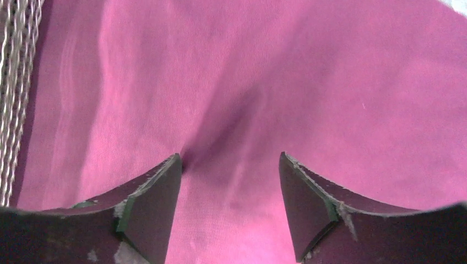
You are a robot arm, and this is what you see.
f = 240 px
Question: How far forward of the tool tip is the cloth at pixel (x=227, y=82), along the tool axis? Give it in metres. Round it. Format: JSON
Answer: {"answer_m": 0.04}

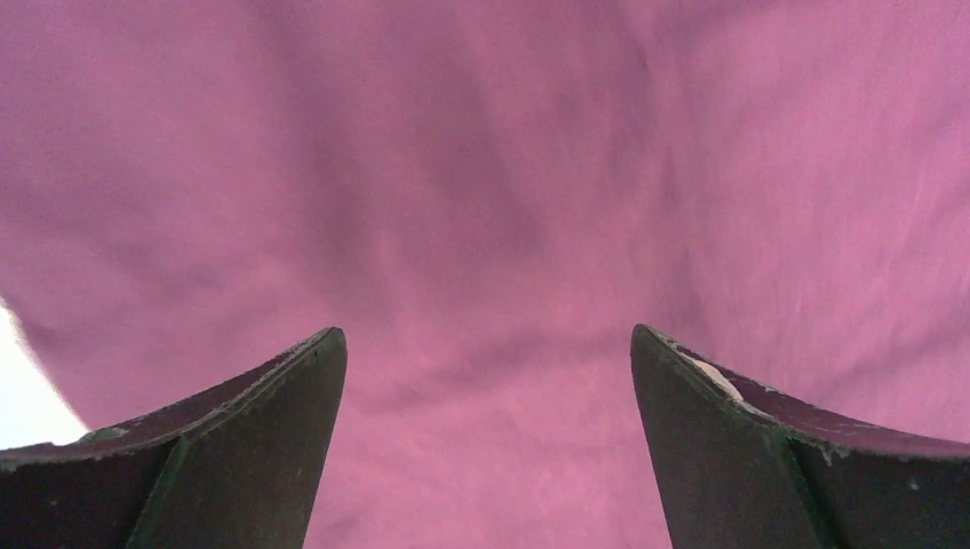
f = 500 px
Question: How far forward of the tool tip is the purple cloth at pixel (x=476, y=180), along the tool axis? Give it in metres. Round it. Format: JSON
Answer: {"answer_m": 0.06}

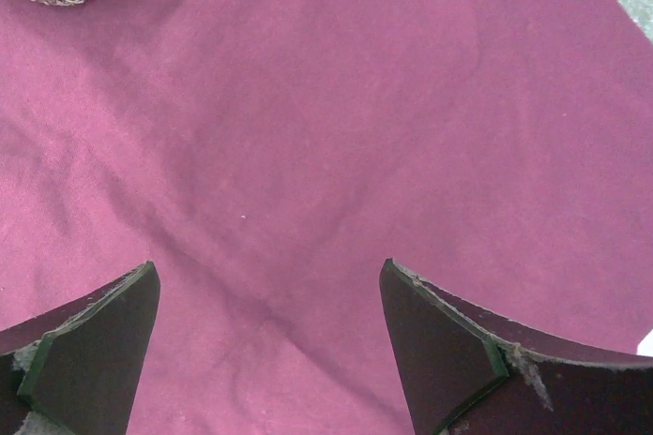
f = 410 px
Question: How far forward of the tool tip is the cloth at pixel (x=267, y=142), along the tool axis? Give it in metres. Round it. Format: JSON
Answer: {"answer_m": 0.10}

